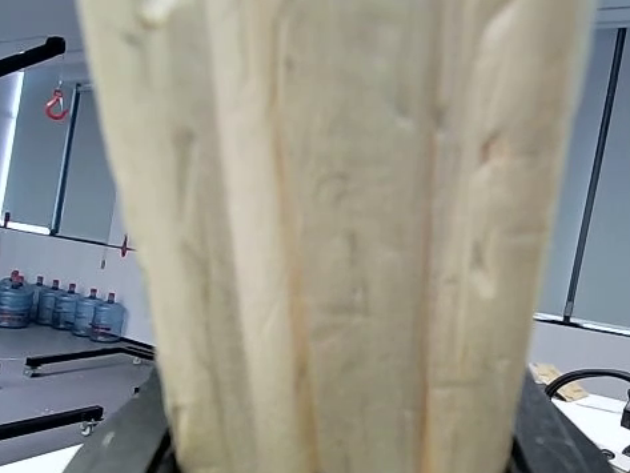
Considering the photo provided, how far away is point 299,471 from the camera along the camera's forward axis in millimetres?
60

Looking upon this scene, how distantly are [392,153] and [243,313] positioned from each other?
3.1 cm

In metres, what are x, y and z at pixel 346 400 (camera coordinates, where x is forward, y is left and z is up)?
(0.059, -0.005, -0.025)

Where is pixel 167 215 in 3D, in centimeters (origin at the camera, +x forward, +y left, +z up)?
(5.9, 2.0, 0.3)

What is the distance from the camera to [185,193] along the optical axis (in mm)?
58

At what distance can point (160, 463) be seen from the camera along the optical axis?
6.1 centimetres

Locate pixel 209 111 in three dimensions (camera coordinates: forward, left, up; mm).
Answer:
(56, 13, 16)

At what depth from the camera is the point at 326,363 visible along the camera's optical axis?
0.192 feet

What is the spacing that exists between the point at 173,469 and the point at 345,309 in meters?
0.037

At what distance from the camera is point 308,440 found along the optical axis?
0.196ft

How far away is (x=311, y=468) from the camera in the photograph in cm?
6.0

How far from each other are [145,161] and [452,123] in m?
0.041

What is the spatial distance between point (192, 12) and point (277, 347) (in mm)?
44

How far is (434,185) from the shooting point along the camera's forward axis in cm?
5.5

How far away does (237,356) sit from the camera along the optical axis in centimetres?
6.0

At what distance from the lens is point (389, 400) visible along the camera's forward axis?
0.058 metres
